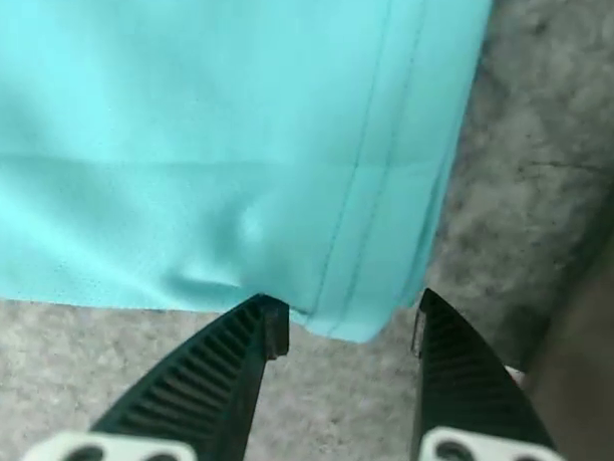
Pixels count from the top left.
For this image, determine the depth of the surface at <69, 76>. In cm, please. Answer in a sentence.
The surface at <69, 76> is at a depth of 10.0cm.
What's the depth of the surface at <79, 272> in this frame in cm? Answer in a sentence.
In this image, the depth of the surface at <79, 272> is roughly 11.7cm.
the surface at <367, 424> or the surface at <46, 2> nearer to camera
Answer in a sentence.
Of the surface at <367, 424> and the surface at <46, 2>, the one in front from the camera's view is the surface at <46, 2>.
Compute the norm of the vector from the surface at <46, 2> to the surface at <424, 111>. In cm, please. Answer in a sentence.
A string stretched from the surface at <46, 2> to the surface at <424, 111> would measure 8.1cm.
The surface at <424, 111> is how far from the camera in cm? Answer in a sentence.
In this image, the depth of the surface at <424, 111> is roughly 9.6cm.
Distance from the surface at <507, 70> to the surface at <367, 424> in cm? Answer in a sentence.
The surface at <367, 424> and the surface at <507, 70> sit about 13.0cm from each other.
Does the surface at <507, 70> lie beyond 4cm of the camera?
yes
